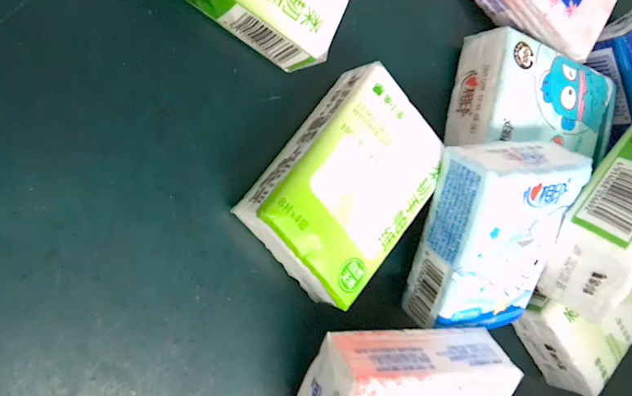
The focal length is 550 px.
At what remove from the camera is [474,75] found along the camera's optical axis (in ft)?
0.83

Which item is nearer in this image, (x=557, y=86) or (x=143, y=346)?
(x=143, y=346)

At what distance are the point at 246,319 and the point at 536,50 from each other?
156mm

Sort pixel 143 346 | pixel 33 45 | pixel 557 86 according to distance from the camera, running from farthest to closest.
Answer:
pixel 557 86 > pixel 143 346 > pixel 33 45

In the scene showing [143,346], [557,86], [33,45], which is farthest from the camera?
[557,86]

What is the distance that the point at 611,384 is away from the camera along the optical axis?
321 millimetres

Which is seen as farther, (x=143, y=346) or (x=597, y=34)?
(x=597, y=34)

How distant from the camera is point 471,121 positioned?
0.25 m

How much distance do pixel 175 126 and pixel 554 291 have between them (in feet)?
0.57

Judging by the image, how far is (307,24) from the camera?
0.642ft

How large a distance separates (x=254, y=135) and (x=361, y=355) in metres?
0.09

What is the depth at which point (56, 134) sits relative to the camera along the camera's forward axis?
6.91 inches

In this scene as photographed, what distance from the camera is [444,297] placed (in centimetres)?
23.4

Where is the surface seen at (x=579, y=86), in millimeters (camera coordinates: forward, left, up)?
(262, -106, 44)

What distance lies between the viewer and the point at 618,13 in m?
0.32

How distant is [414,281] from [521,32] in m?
0.11

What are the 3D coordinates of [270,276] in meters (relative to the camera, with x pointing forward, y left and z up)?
(0.221, 0.020, -0.029)

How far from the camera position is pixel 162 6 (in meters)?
0.19

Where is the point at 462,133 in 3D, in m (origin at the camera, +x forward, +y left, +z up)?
(0.252, -0.058, 0.025)

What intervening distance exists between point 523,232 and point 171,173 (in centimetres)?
13.5

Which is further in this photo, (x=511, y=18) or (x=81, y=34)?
(x=511, y=18)

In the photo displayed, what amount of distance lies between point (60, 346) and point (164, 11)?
11.9 centimetres

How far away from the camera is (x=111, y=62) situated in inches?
7.29
